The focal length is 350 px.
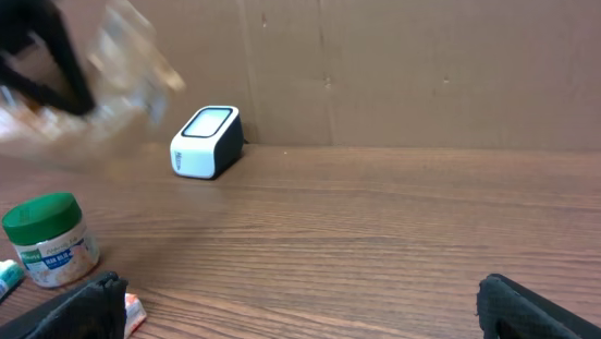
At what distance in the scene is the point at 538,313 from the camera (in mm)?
70

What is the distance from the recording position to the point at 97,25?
72.1 cm

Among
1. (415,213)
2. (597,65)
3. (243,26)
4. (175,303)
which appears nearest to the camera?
(175,303)

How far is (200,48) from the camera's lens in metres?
0.654

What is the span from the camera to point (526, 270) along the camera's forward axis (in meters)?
0.330

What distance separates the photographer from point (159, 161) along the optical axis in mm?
681

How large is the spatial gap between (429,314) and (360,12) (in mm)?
434

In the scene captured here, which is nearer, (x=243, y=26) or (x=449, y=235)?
(x=449, y=235)

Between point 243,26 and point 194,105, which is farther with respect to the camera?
point 194,105

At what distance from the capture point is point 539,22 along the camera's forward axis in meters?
0.467

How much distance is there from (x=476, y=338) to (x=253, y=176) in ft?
1.290

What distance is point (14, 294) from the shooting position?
0.390m

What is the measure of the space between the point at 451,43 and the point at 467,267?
1.108 feet

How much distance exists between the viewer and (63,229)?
14.61 inches

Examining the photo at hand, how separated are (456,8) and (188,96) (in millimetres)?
507

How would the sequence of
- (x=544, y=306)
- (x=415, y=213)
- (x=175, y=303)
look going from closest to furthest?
(x=544, y=306) < (x=175, y=303) < (x=415, y=213)

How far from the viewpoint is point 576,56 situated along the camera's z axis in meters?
0.471

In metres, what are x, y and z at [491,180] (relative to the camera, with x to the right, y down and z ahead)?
(0.265, 0.015, 0.480)

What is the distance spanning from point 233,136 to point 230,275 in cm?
29.6

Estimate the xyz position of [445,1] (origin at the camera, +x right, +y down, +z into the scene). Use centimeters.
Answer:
(20.9, -24.1, 49.2)

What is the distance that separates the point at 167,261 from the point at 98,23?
1.866 feet

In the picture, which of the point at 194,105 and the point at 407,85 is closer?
the point at 407,85

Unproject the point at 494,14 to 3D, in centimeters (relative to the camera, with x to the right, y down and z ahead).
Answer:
(27.3, -21.7, 48.0)
